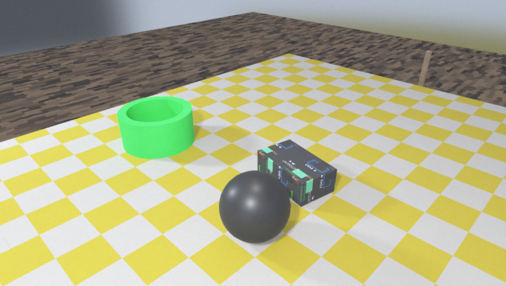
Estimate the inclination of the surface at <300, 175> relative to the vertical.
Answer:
Approximately 90 degrees
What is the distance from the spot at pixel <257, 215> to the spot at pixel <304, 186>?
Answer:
Approximately 9 cm
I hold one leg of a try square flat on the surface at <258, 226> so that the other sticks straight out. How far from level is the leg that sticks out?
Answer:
Approximately 10 degrees
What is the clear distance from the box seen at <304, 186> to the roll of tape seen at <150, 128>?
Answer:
Approximately 11 cm
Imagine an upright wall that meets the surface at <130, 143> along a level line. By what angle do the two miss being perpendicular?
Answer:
Approximately 90 degrees
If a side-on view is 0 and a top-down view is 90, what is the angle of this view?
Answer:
Approximately 30 degrees
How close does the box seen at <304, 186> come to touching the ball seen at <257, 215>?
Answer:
Approximately 3 cm
